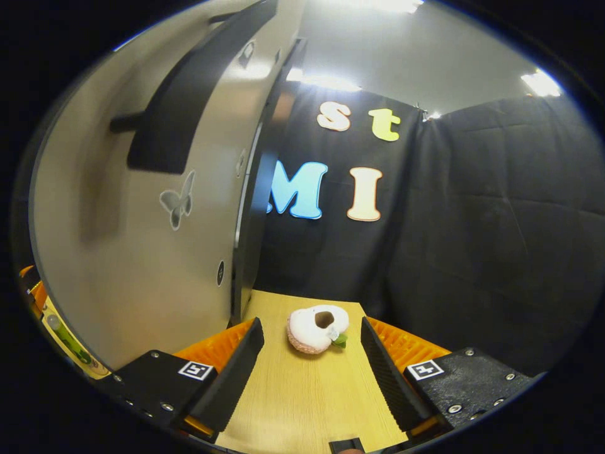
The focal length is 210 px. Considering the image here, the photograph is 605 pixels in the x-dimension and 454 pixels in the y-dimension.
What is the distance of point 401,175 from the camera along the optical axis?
1.014 metres

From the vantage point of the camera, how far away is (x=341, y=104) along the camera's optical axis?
1025 millimetres

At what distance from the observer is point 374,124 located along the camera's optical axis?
103.4cm

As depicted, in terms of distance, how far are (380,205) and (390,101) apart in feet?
2.958

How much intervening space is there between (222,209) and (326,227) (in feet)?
2.393

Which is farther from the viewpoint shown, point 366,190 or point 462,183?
point 366,190

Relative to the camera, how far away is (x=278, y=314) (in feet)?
2.009

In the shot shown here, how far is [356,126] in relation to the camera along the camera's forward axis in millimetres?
1019

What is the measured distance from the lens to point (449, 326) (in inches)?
22.30

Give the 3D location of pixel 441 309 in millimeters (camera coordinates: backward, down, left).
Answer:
(-639, 391, -581)

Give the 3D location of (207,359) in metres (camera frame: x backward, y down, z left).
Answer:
(-0.079, 0.081, 0.054)

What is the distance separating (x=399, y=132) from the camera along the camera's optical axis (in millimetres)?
1046

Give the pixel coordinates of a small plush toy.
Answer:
(317, 328)

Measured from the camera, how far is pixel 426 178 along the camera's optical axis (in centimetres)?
92.4

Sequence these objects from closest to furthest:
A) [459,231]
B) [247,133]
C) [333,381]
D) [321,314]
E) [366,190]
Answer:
[247,133], [333,381], [321,314], [459,231], [366,190]

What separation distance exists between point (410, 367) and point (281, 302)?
683mm

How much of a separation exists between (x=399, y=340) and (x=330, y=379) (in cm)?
44.0
